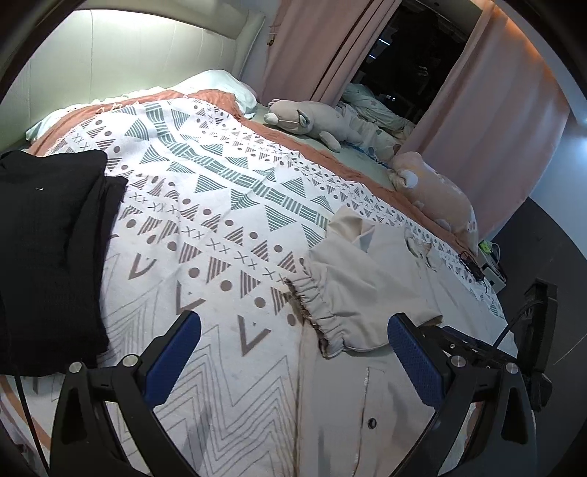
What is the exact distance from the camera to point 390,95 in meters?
1.689

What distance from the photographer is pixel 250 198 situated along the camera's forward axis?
0.431 m

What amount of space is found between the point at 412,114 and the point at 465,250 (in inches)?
66.98

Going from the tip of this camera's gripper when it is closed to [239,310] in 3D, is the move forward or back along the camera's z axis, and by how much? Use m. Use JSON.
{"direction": "forward", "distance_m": 0.109}

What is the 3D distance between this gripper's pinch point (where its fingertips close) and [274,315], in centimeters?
13.4

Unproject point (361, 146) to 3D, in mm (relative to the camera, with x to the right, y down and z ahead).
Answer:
(459, -671, 1336)

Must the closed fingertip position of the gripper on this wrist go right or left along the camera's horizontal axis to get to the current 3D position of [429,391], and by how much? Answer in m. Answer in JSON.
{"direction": "right", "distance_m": 0.051}

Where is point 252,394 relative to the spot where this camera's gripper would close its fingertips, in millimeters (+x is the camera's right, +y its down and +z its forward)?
(-37, 103, 50)

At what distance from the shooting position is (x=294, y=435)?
0.533 feet

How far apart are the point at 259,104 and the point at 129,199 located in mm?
1183

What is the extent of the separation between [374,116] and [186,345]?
1710mm

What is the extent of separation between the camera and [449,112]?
1.004 meters

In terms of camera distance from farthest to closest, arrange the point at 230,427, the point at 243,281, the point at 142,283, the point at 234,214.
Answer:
the point at 234,214 → the point at 243,281 → the point at 142,283 → the point at 230,427

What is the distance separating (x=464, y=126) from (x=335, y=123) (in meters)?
0.965

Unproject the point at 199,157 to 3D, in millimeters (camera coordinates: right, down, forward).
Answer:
(-212, -209, 462)

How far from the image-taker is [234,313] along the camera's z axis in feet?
0.771

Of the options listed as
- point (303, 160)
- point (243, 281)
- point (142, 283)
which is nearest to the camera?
point (142, 283)

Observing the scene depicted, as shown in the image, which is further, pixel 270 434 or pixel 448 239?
pixel 448 239

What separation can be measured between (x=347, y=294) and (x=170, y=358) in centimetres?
26.3

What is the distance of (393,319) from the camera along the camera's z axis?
0.337 feet

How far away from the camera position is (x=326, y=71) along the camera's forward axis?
3.541ft

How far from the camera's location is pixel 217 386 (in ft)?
0.557

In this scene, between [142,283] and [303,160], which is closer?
[142,283]

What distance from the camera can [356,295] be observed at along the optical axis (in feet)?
1.005

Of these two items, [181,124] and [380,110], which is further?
[380,110]

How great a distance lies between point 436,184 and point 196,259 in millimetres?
1088

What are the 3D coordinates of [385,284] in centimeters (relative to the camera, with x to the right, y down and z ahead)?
(14.1, 5.4, 31.6)
